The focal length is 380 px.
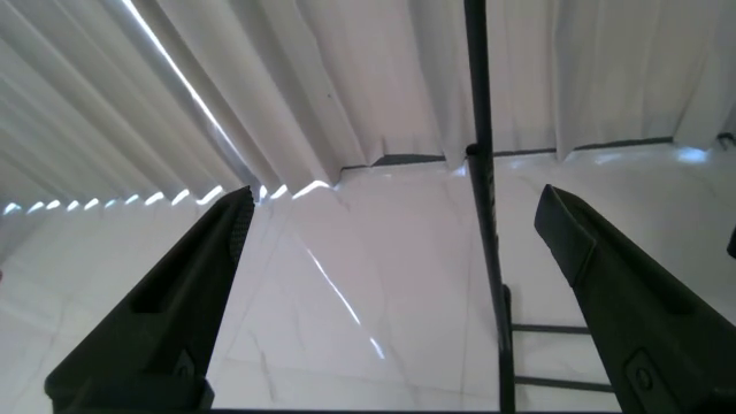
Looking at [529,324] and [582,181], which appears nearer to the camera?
[529,324]

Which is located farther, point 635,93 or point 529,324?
point 635,93

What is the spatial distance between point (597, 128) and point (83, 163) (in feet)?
8.01

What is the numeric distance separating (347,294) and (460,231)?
1.522 feet

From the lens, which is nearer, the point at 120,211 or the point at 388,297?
the point at 388,297

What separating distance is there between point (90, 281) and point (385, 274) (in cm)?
149.5

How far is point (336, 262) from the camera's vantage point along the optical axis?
56.56 inches

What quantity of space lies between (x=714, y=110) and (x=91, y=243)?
2742 mm

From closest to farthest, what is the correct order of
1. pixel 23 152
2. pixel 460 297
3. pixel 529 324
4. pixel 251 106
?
pixel 529 324 → pixel 460 297 → pixel 251 106 → pixel 23 152

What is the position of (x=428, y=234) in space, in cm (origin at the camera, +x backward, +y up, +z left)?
(-139.9, -9.4, -22.9)

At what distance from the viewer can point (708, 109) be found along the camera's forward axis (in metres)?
1.17

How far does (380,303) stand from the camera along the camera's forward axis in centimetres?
127.1

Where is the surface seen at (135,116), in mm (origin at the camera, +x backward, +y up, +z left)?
(-1617, 402, 1009)

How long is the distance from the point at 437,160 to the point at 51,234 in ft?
7.39

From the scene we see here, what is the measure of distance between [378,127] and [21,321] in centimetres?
193.0

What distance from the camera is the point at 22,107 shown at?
1.73 meters

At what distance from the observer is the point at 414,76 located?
1.34m

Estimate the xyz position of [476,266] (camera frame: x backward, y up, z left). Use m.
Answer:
(-1.248, -0.191, -0.365)

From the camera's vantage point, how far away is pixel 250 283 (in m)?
1.49

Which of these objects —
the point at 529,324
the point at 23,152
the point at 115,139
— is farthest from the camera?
the point at 23,152

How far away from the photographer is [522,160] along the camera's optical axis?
1.49 metres

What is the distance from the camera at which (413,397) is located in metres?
1.04

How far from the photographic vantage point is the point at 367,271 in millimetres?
1367
